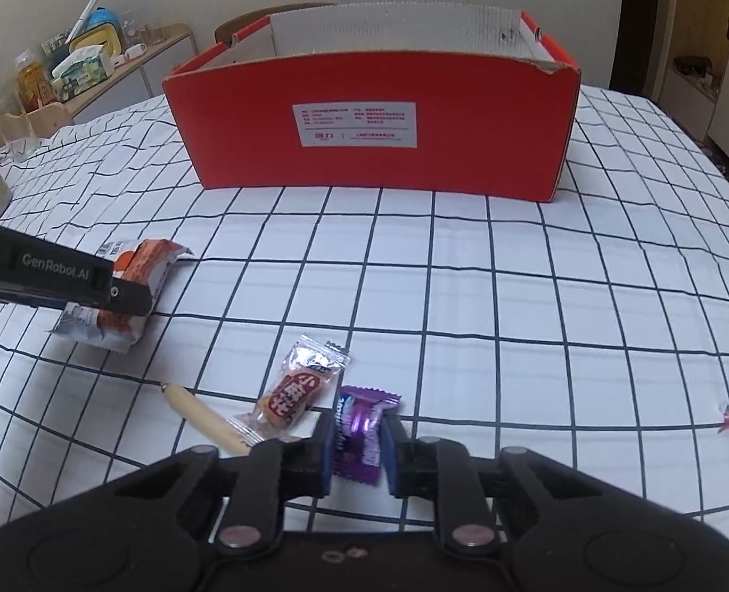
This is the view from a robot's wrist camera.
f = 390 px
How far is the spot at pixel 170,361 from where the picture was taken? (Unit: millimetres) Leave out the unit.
202

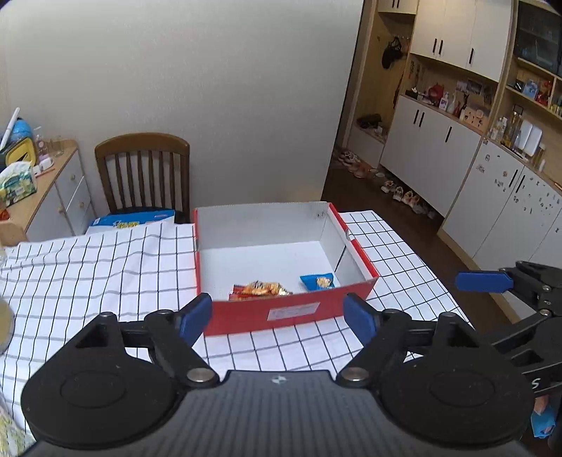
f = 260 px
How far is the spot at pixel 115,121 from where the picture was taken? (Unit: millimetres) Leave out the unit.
867

